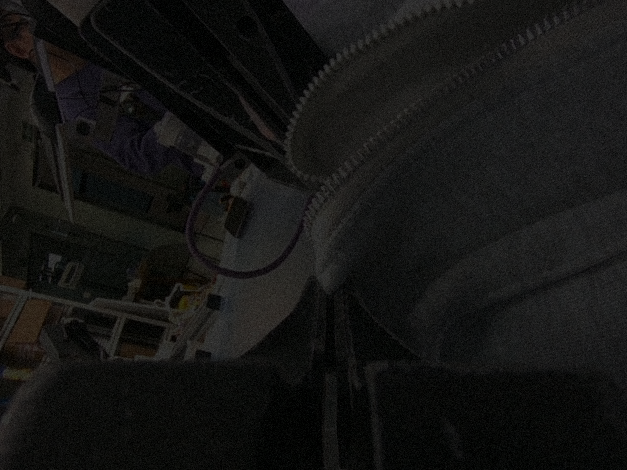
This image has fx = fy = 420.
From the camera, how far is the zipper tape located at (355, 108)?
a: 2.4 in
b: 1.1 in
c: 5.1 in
c
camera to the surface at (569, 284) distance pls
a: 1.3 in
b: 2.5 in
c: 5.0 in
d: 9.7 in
c
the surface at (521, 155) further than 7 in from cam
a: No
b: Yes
a
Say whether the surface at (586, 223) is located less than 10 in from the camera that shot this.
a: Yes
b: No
a
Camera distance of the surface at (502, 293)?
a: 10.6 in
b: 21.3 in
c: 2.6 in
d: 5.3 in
d
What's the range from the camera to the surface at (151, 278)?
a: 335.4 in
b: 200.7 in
b
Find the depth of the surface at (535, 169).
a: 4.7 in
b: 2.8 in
a
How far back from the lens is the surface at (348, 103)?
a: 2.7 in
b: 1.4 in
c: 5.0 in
c
